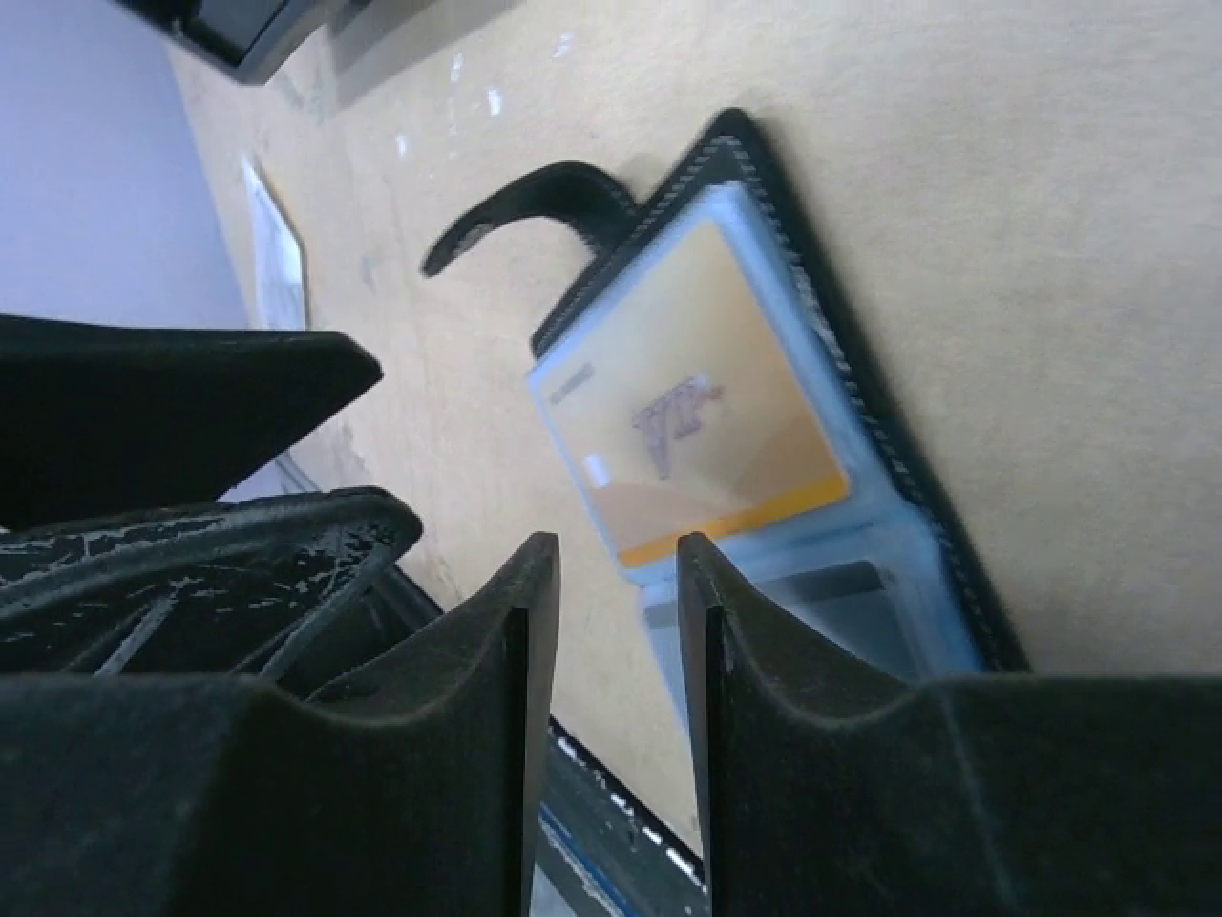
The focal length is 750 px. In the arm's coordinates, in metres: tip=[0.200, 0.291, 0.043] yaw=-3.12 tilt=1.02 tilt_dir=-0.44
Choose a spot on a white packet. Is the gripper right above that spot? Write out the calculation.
White packet: pixel (279, 251)
Where the gripper would land: (702, 514)
Error right in the image ≈ -0.363 m
Error up in the image ≈ -0.009 m, after correcting for the viewing angle (in raw pixels, the point is above the landing spot)
Image right, in the arm's axes = (cos(yaw), sin(yaw)) = (cos(-3.12), sin(-3.12)) = (-1.000, -0.022)
Image up, in the arm's axes = (-sin(yaw), cos(yaw)) = (0.022, -1.000)
Move = error right × image right + error up × image up = -0.363 × (-1.000, -0.022) + (-0.009) × (0.022, -1.000) = (0.363, 0.017) m
Target = tip + move = (0.200, 0.291) + (0.363, 0.017) = (0.563, 0.308) m
Length of the move = √(0.363² + 0.017²) = 0.363 m
Lined up (within 0.02 m)? 0.363 ≥ 0.02, so no
